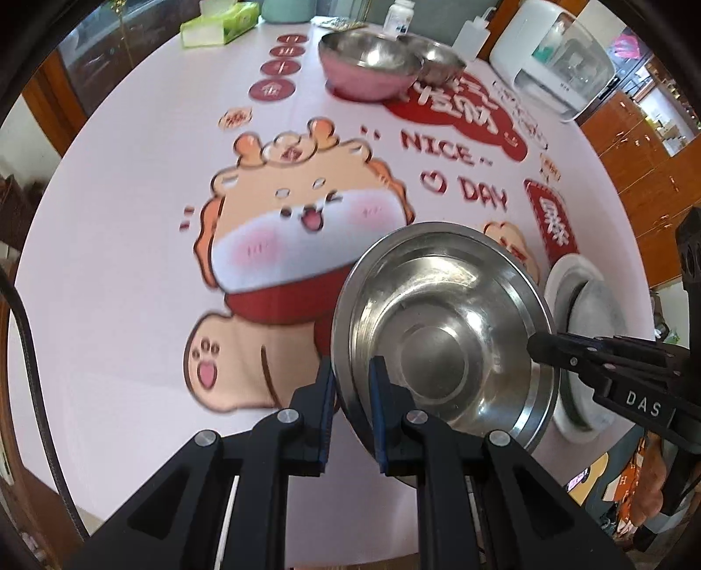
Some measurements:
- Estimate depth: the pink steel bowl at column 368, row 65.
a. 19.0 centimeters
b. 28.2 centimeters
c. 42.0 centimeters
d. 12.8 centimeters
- a. 19.0 centimeters
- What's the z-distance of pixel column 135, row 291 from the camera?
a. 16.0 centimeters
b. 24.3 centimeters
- a. 16.0 centimeters
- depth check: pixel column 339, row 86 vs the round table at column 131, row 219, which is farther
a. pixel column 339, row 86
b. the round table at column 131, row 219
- a. pixel column 339, row 86
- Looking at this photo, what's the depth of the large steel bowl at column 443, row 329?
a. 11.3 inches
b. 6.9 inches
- b. 6.9 inches
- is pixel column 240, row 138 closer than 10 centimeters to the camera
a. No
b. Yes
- a. No
